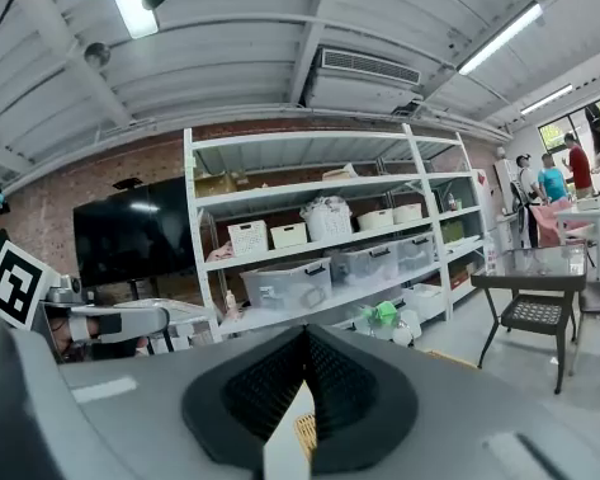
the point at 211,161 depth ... 1.4 m
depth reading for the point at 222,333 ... 1.1 m
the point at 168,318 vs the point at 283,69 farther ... the point at 283,69
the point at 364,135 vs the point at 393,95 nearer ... the point at 364,135
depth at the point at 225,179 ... 1.2 m
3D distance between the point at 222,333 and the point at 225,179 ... 1.0 m
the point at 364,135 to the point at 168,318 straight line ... 1.7 m
